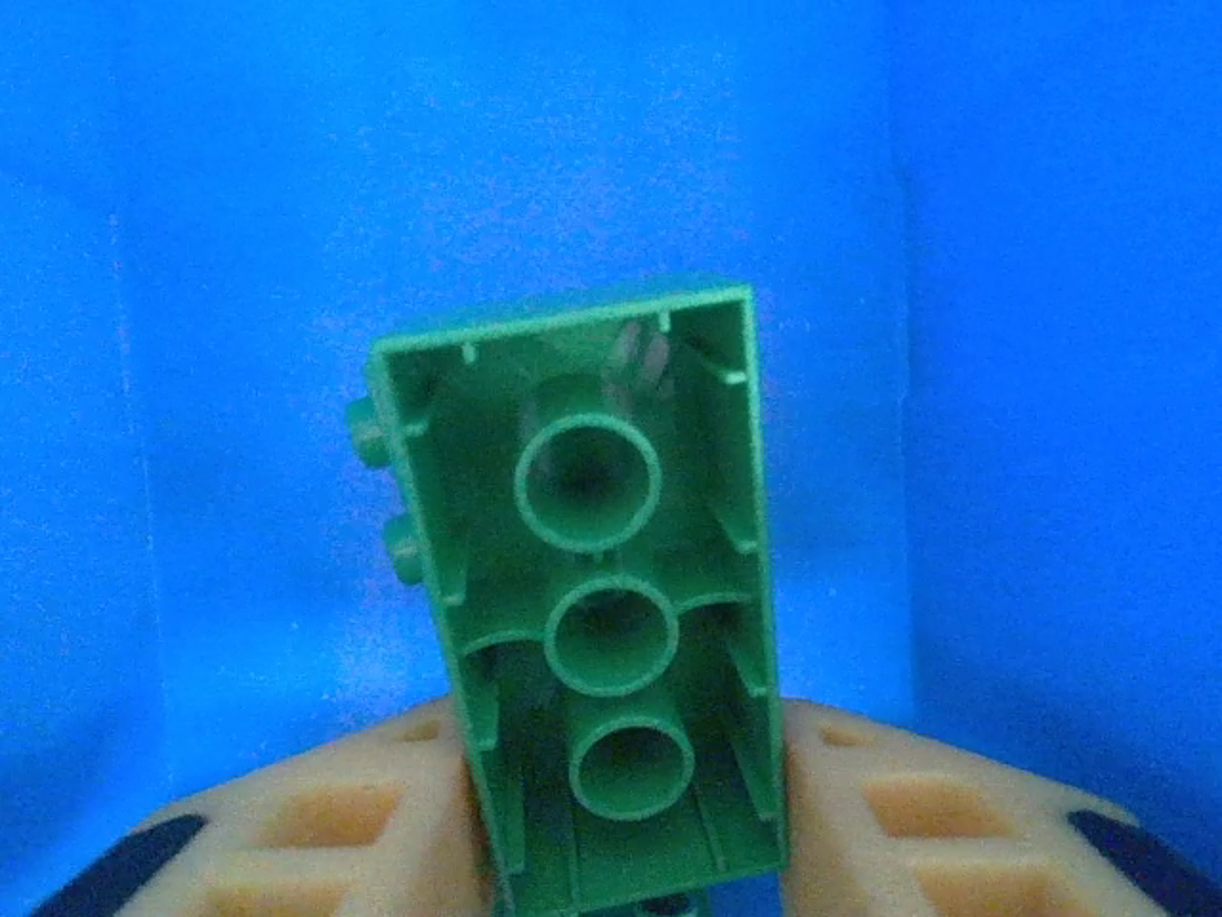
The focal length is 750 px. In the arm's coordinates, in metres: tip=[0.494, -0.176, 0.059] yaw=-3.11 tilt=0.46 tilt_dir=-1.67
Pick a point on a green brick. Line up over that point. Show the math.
Green brick: pixel (604, 610)
Going straight down, the gripper lands at: (630, 741)
Gap right in the image ≈ -0.003 m
Gap up in the image ≈ 0.017 m
Image right, in the arm's axes = (cos(yaw), sin(yaw)) = (cos(-3.11), sin(-3.11)) = (-1.000, -0.032)
Image up, in the arm's axes = (-sin(yaw), cos(yaw)) = (0.032, -1.000)
Move = gap right * image right + gap up * image up = -0.003 * (-1.000, -0.032) + 0.017 * (0.032, -1.000) = (0.004, -0.017) m
Target = tip + move = (0.494, -0.176) + (0.004, -0.017) = (0.498, -0.193) m
Distance to move = sqrt(0.004^2 + (-0.017)^2) = 0.017 m
Lined up to begin with (within 0.02 m)? 0.017 < 0.02, so yes
